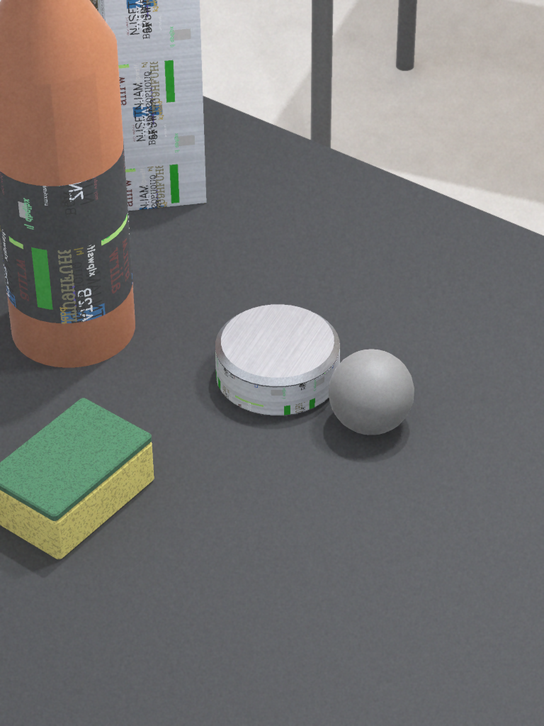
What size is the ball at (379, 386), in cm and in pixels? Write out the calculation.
Physical span ≈ 5.6 cm
Edge pixels: (333, 410), (409, 372)
Span in pixels = √((409 − 333)² + (410 − 372)²) = 85 px
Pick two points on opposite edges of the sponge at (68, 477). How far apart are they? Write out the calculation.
Physical span ≈ 10.3 cm
Edge pixels: (8, 529), (131, 424)
Span in pixels = √((131 − 8)² + (529 − 424)²) = 162 px
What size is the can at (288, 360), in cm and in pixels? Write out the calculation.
Physical span ≈ 8.4 cm
Edge pixels: (215, 360), (339, 360)
Span in pixels = 339 − 215 = 124 px
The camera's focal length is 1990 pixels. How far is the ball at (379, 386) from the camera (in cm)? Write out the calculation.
Depth = focal length × physical span ÷ span in pixels = 1990 × 5.6 ÷ 85 = 131.1 cm
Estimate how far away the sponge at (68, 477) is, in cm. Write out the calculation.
Depth = focal length × physical span ÷ span in pixels = 1990 × 10.3 ÷ 162 = 126.5 cm
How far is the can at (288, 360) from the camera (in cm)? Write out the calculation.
Depth = focal length × physical span ÷ span in pixels = 1990 × 8.4 ÷ 124 = 134.8 cm
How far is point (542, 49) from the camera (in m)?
3.099
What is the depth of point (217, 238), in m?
1.494
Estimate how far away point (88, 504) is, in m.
1.242
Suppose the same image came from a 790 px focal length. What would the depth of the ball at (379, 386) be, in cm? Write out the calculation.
Depth = focal length × physical span ÷ span in pixels = 790 × 5.6 ÷ 85 = 52.0 cm
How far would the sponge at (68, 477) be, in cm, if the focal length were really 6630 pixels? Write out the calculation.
Depth = focal length × physical span ÷ span in pixels = 6630 × 10.3 ÷ 162 = 421.5 cm
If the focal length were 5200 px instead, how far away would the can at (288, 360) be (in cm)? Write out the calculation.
Depth = focal length × physical span ÷ span in pixels = 5200 × 8.4 ÷ 124 = 352.3 cm
